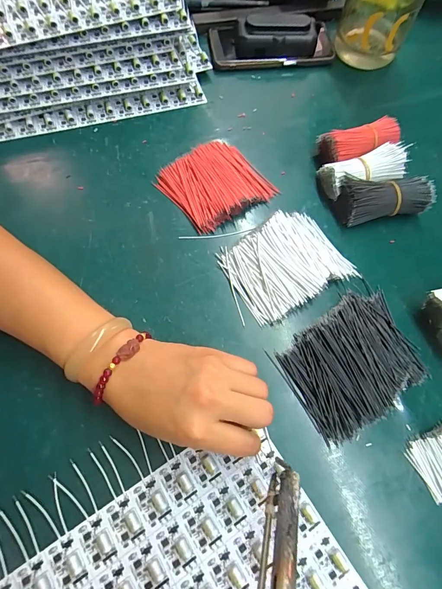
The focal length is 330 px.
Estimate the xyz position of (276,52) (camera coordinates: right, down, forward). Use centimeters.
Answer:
(7.2, -31.4, 42.6)

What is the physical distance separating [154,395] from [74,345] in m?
0.072

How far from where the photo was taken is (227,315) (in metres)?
0.314

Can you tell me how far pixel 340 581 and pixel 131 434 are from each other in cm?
18.9

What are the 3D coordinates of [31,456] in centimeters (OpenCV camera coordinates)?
(-14.8, 12.7, 25.7)

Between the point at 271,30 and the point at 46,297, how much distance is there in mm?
421

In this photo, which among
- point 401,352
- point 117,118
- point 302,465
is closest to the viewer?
point 302,465

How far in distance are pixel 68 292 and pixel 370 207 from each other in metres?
0.298

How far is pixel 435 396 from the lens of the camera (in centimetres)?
29.4

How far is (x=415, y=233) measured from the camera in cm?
35.3

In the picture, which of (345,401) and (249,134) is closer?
(345,401)

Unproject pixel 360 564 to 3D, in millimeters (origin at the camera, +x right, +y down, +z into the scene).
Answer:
(104, 202, 246)

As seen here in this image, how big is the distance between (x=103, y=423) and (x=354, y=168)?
346mm

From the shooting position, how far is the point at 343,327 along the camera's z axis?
0.296 m

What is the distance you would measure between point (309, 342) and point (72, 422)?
0.212 m

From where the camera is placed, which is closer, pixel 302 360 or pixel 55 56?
pixel 302 360

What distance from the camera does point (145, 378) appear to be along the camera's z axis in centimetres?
23.0

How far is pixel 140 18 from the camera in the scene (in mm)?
366

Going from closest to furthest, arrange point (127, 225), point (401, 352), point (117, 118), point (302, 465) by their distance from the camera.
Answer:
1. point (302, 465)
2. point (401, 352)
3. point (127, 225)
4. point (117, 118)

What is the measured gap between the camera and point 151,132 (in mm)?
393

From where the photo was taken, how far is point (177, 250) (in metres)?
0.335

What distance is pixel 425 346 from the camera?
313mm

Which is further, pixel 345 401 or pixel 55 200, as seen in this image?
pixel 55 200
